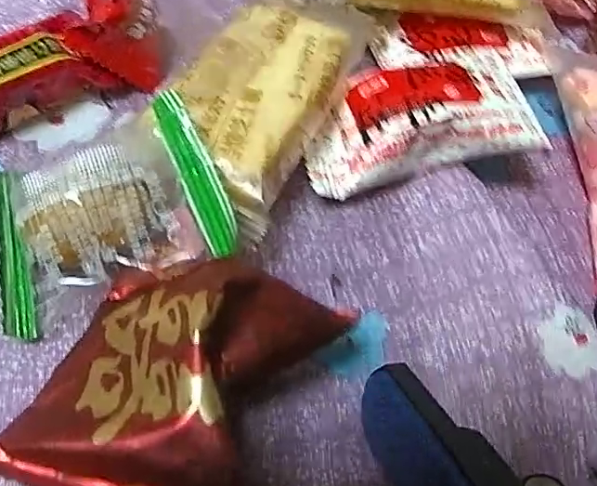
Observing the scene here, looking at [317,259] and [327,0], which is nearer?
[317,259]

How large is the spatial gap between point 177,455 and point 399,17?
15.1 cm

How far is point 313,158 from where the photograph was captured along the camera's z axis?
0.145 metres

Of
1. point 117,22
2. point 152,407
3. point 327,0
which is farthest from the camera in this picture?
point 327,0

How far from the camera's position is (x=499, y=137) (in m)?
0.147

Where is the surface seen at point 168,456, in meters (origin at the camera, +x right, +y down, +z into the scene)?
(-0.018, 0.032, 0.080)

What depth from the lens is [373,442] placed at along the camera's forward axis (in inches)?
4.47

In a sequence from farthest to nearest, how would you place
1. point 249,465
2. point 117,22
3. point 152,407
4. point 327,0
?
point 327,0
point 117,22
point 249,465
point 152,407

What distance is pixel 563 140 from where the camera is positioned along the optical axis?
187 millimetres

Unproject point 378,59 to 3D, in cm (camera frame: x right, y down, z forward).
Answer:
(2.7, -5.6, 17.2)

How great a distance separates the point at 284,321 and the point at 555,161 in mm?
128

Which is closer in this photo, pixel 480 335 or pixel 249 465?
pixel 249 465

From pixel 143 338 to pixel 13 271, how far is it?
0.131 ft

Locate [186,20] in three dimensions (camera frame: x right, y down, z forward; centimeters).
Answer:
(-3.2, -6.8, 16.4)

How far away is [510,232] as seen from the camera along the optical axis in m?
0.146

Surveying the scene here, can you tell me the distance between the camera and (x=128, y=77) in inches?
5.72

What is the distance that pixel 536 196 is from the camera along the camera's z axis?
17.0 centimetres

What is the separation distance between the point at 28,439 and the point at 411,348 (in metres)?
0.086

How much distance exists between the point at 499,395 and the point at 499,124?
0.226 feet

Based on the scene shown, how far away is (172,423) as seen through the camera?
8.2 cm

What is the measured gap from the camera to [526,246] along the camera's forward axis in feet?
0.475

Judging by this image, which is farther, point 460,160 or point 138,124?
point 460,160

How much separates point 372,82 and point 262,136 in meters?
0.040
